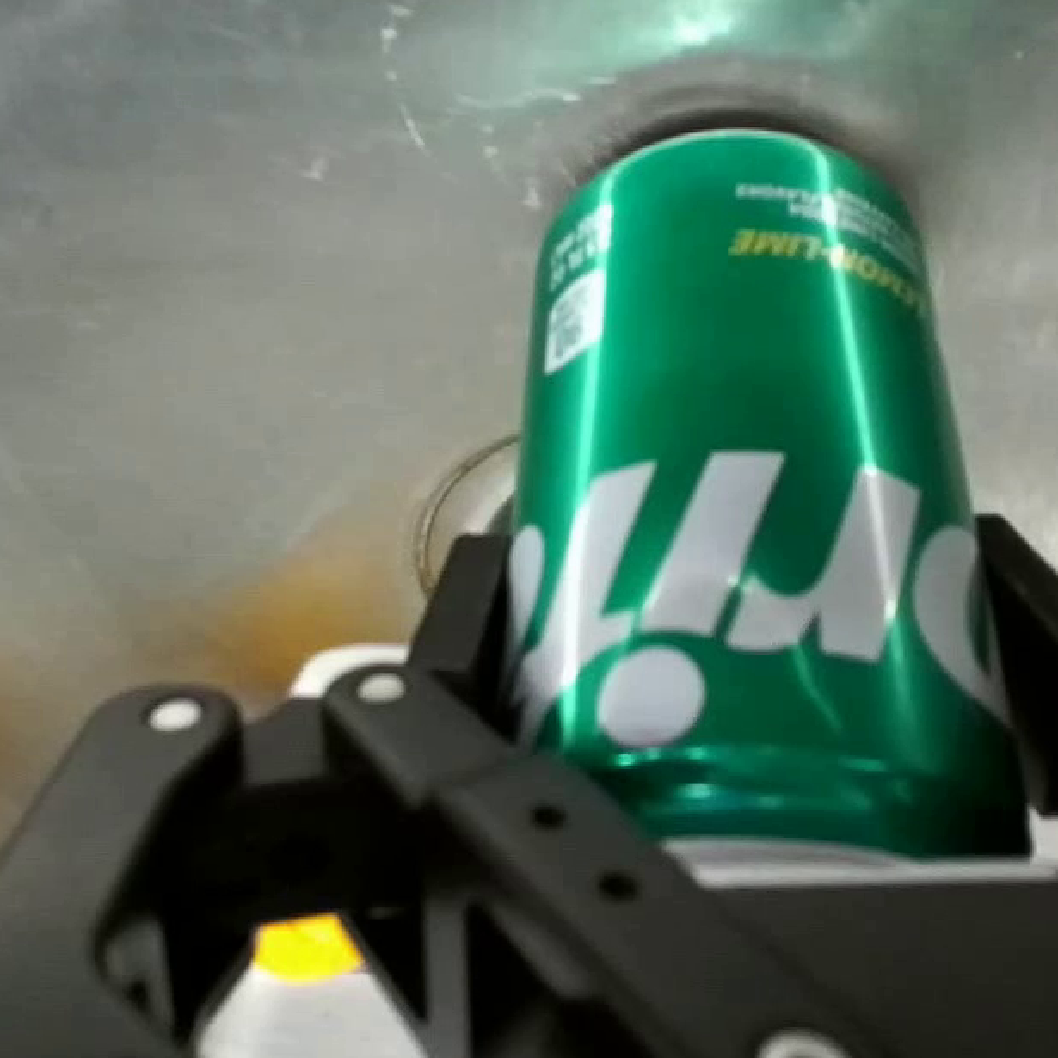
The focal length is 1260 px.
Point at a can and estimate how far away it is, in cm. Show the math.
Pixel: (745, 398)
Endpoints: (512, 543), (961, 476)
Size in the image = sqrt((961 - 512)^2 + (543 - 476)^2) = 454 px
Real size: about 4.9 cm
Depth = focal length * real size / size in the image = 1260 * 4.9 / 454 = 13.6 cm
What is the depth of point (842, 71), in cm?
15.6
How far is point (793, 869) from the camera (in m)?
0.101
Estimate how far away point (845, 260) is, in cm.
14.4
